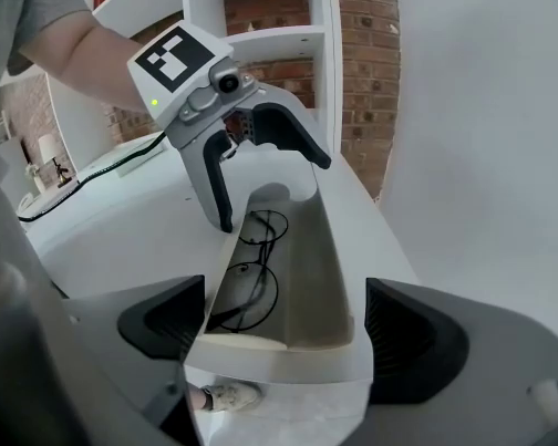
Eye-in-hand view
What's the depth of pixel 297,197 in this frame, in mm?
230 mm

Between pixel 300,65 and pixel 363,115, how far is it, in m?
0.297 m

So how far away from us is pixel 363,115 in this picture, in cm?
50.4 cm

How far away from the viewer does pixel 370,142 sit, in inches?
22.5 in

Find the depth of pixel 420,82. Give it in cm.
29.9 cm

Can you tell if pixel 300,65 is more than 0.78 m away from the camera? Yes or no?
no

